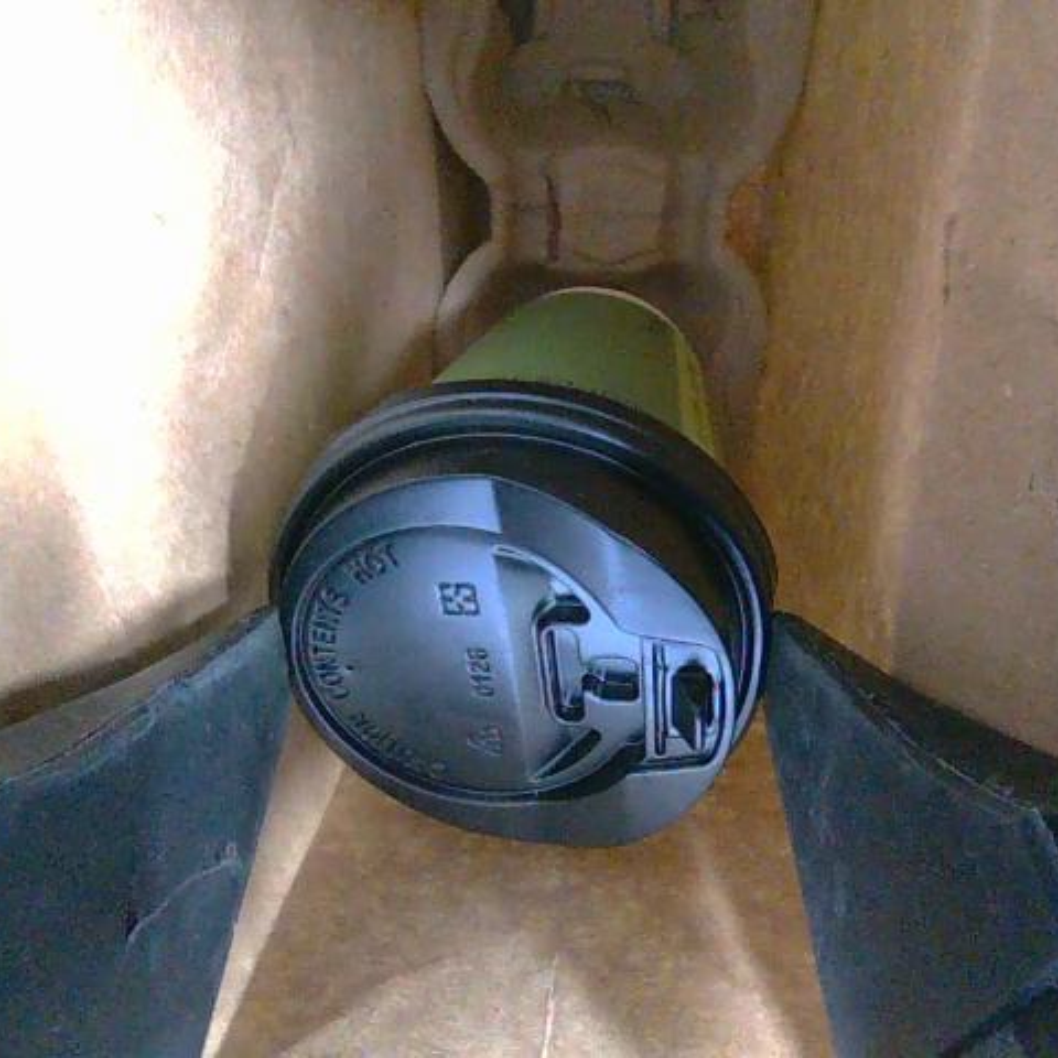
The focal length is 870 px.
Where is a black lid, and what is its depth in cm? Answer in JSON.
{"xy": [525, 578], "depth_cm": 12.2}
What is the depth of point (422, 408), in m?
0.129
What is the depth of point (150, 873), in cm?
9.6
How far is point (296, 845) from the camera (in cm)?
16.5
